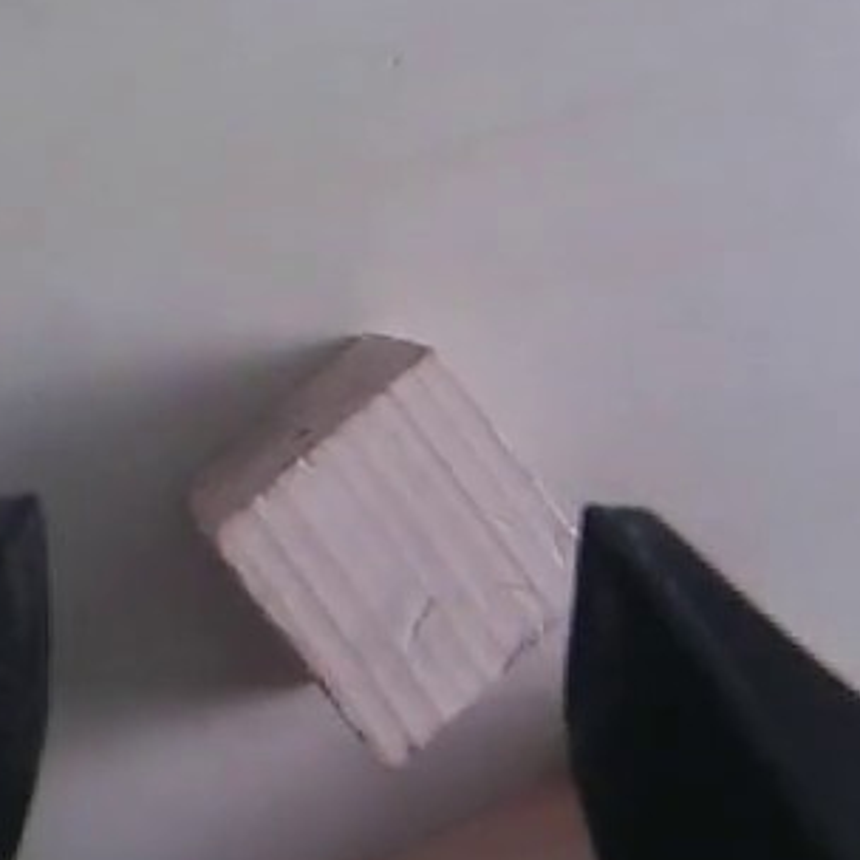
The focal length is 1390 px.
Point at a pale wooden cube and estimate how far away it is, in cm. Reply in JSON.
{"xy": [377, 516], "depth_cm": 23.0}
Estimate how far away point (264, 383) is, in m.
0.276
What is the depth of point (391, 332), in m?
0.281
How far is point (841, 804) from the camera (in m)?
0.074
